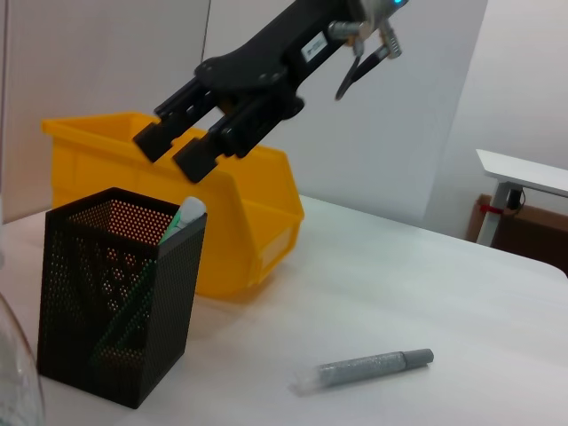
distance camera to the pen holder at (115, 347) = 32.0 centimeters.
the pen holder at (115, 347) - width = 9.8 centimeters.
